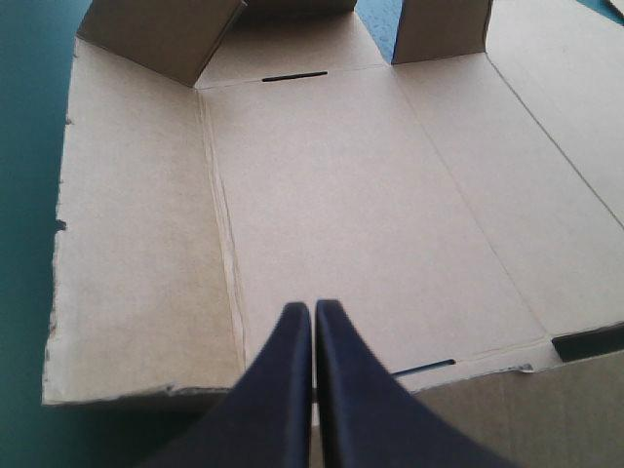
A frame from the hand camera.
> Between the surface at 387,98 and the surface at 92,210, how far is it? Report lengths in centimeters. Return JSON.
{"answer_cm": 26.4}
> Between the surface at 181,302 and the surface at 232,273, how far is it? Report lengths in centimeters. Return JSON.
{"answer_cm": 4.7}
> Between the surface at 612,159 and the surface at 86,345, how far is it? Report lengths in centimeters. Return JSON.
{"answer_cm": 39.1}
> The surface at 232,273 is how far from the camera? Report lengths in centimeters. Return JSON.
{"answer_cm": 31.0}
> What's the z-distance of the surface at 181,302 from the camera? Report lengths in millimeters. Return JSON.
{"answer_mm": 270}
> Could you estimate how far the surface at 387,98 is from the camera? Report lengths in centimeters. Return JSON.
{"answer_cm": 42.5}
